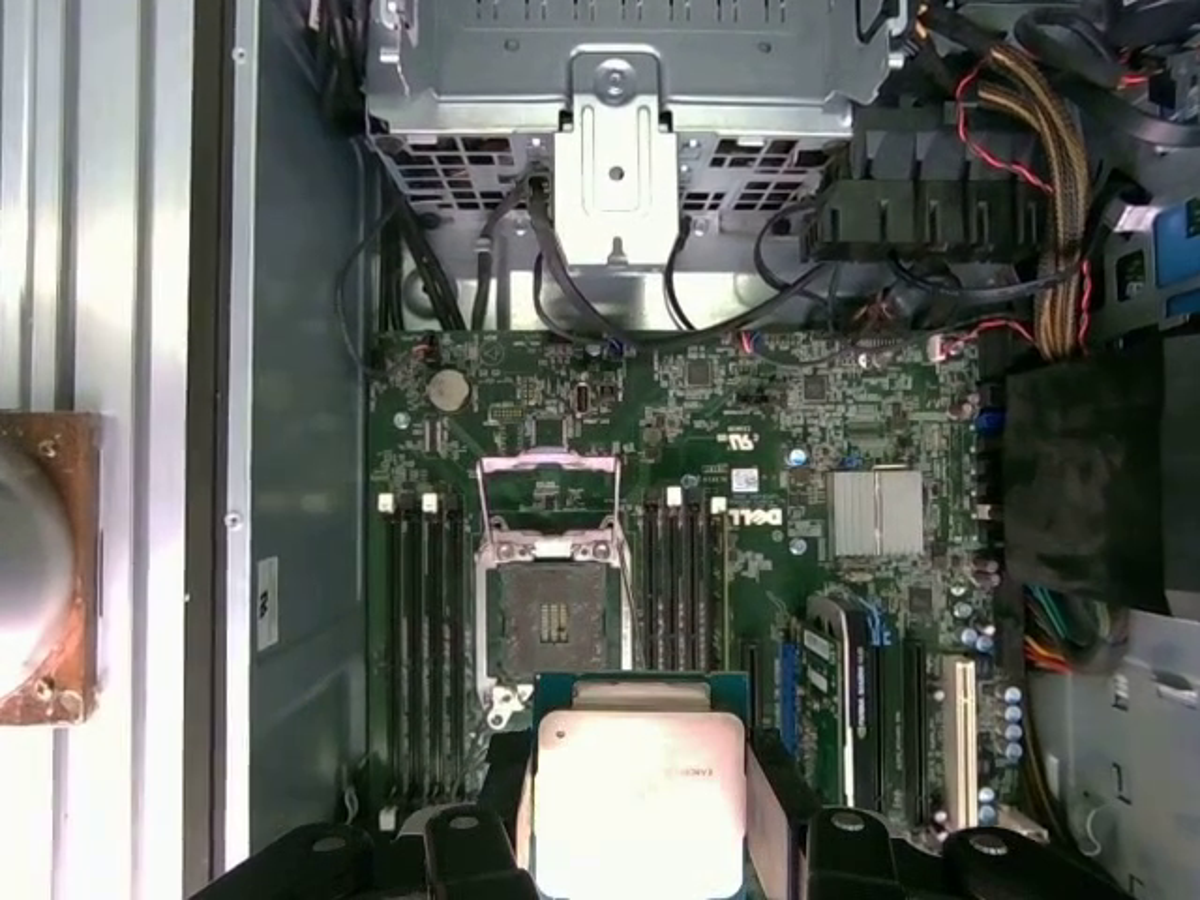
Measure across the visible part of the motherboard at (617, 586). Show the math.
Actual size ≈ 30.8 cm
Edges: (368, 586), (994, 586)
Size in the image = 994 - 368 = 626 px
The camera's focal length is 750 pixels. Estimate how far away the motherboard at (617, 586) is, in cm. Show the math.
Depth = focal length · actual size / size in the image = 750 · 30.8 / 626 = 36.9 cm
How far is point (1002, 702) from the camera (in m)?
0.36
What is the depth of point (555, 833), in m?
0.15
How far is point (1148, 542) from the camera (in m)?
0.26
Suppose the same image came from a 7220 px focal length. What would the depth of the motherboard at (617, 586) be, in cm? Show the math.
Depth = focal length · actual size / size in the image = 7220 · 30.8 / 626 = 355.2 cm
